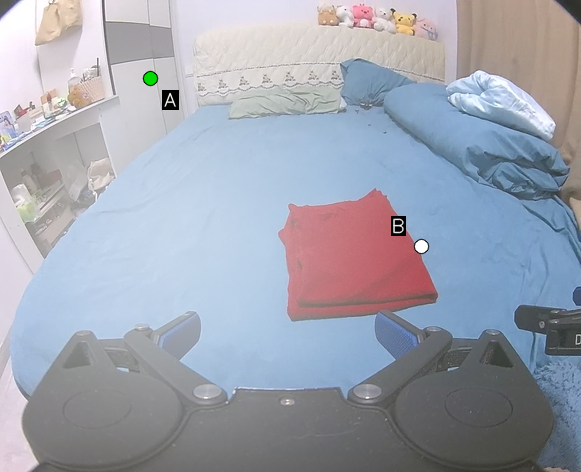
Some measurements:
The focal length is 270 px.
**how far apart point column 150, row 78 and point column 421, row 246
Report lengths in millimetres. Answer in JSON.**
{"result_mm": 1605}

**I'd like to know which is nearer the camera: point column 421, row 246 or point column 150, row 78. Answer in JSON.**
{"result": "point column 421, row 246"}

